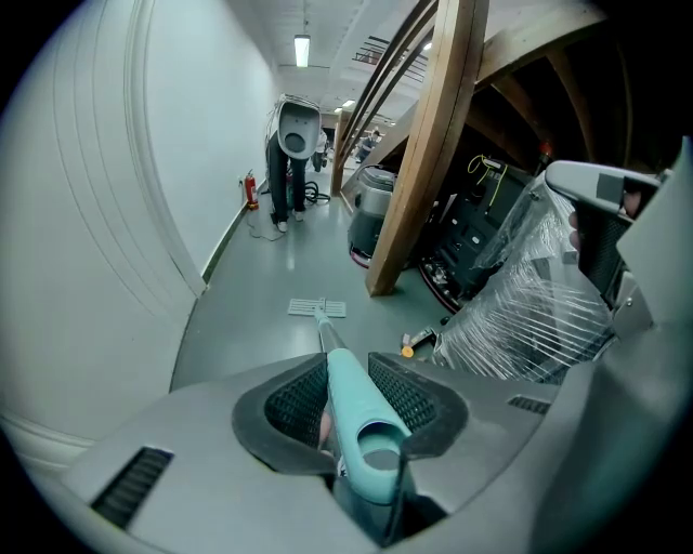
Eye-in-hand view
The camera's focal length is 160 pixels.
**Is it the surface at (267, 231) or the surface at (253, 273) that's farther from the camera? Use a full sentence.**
Of the surface at (267, 231) and the surface at (253, 273), the one farther from the camera is the surface at (267, 231).

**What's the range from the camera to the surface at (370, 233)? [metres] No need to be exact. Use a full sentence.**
The surface at (370, 233) lies at roughly 1.4 m from the camera.

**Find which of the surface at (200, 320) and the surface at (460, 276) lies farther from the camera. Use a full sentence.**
Checking the surface at (200, 320) against the surface at (460, 276), the farther from the camera turns out to be the surface at (460, 276).

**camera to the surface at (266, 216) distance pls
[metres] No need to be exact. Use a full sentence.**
The surface at (266, 216) has a depth from the camera of 2.1 m.

